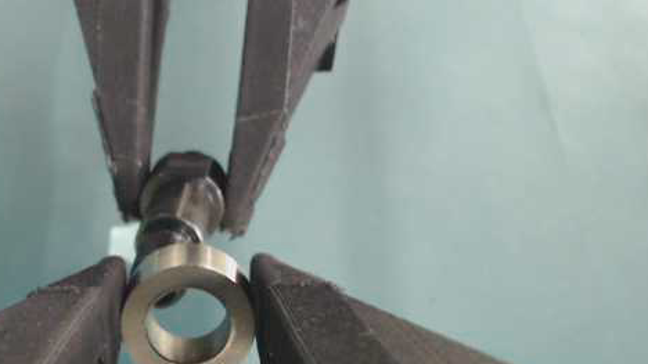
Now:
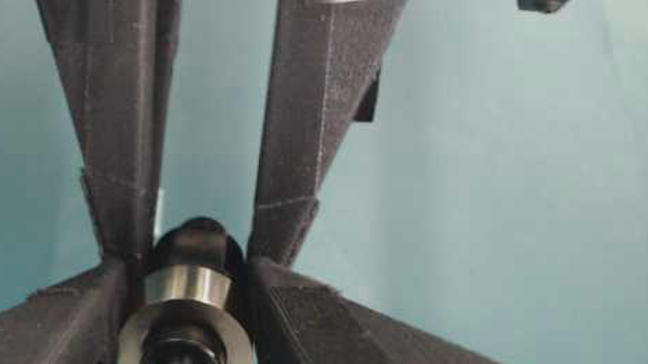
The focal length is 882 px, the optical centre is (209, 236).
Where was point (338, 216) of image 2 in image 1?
[311, 246]
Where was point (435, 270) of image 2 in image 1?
[402, 295]
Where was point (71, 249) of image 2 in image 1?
[63, 271]
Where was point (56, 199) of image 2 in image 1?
[49, 228]
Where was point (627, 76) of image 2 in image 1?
[573, 130]
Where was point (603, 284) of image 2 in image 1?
[558, 309]
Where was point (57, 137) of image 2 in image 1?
[51, 174]
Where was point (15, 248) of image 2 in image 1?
[11, 270]
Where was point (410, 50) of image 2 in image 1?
[374, 105]
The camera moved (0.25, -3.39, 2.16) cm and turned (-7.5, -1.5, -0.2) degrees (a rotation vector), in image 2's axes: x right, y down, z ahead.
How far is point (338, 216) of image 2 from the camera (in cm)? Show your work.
Match in image 1: (311, 246)
Lens distortion: small
Corrected for the turn = (311, 246) rotated by (7.5, 1.5, 0.2) degrees = (335, 130)
Shift in y = 130 − 216 = -86 px
Pixels from centre = 130 − 236 = -106 px
Depth = (focal length × move down − pixels from centre × move ahead) ÷ shift = (882 × (-3.39) − (-106) × 2.16) ÷ (-86) = (-2989.98 − (-228.96)) ÷ (-86) = -2761.02 ÷ (-86) = 32.1 cm
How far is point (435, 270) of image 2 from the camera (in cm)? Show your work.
Match in image 1: (402, 295)
Lens distortion: small
Corrected for the turn = (402, 295) rotated by (7.5, 1.5, 0.2) degrees = (426, 180)
Shift in y = 180 − 270 = -90 px
Pixels from centre = 180 − 236 = -56 px
Depth = (focal length × move down − pixels from centre × move ahead) ÷ shift = (882 × (-3.39) − (-56) × 2.16) ÷ (-90) = (-2989.98 − (-120.96)) ÷ (-90) = -2869.02 ÷ (-90) = 31.9 cm
